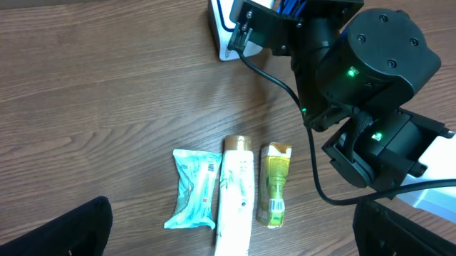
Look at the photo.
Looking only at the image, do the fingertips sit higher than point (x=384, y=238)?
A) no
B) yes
B
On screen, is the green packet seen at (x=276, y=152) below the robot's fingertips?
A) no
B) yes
A
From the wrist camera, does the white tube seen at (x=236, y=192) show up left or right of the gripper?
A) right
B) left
A
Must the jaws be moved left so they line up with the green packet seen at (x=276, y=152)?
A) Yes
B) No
B
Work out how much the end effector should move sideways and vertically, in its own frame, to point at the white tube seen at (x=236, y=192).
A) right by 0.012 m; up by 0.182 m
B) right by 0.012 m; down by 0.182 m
B
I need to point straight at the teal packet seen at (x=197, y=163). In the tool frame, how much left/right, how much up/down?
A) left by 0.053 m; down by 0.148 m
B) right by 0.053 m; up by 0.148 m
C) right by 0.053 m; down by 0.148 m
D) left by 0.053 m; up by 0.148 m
A
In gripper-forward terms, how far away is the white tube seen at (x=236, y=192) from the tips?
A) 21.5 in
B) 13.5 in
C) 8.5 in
C
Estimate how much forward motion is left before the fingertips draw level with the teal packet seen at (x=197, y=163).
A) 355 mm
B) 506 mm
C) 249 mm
C
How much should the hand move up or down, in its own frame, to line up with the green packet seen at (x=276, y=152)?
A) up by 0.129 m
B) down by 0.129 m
B
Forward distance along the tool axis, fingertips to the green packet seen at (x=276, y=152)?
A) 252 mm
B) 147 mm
A
